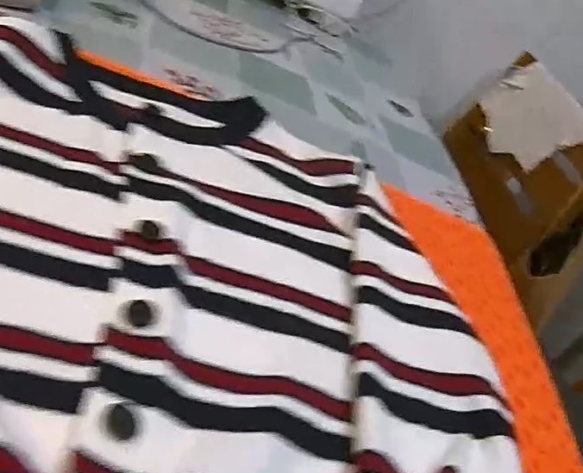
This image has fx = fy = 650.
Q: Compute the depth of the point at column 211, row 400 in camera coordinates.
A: ~31.3 cm.
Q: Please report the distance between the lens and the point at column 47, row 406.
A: ~26.0 cm.
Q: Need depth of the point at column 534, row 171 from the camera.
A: ~127.4 cm.
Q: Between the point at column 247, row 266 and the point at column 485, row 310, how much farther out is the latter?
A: ~15.4 cm.
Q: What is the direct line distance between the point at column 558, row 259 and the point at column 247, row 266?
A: ~83.4 cm.
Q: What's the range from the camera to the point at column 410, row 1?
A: ~133.1 cm.
